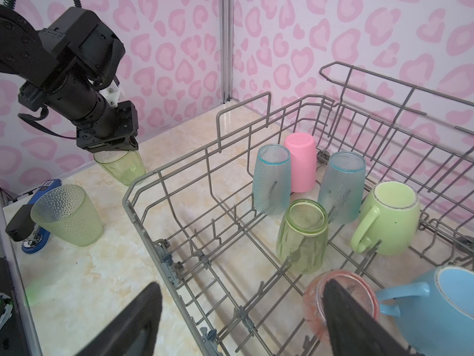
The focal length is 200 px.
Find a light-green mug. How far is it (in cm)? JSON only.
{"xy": [389, 215], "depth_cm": 29.7}
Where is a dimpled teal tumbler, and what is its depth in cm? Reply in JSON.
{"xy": [272, 169], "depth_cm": 34.0}
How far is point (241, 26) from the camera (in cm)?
66.0
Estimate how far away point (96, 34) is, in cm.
26.8
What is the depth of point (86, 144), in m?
0.341
